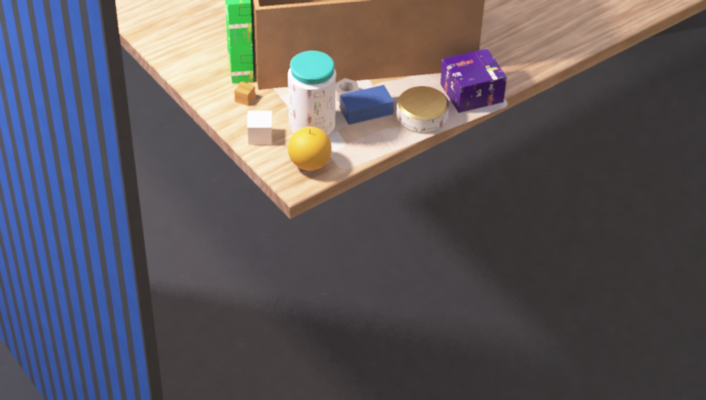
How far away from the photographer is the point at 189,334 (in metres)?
3.10

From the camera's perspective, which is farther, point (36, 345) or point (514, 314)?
point (514, 314)

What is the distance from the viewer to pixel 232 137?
231.4cm

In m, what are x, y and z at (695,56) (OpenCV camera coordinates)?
(0.921, -0.386, 3.811)

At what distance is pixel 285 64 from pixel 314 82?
0.16 metres

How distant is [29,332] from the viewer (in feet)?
9.22

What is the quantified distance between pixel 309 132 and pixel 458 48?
1.120ft

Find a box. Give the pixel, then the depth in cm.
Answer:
(473, 80), 234.0 cm

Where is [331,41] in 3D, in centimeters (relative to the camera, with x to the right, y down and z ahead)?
(-3.5, -26.3, 235.0)

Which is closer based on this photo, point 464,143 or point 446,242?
point 446,242

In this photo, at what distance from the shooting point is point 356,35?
2.35 m

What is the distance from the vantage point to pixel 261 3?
2562 mm

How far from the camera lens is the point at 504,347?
3.09 m

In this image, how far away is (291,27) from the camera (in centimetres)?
231.5

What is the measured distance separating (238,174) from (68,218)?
1237 millimetres

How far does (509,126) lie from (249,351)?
37.96 inches

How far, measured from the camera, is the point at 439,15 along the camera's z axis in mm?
2349

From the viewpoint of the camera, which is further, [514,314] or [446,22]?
[514,314]
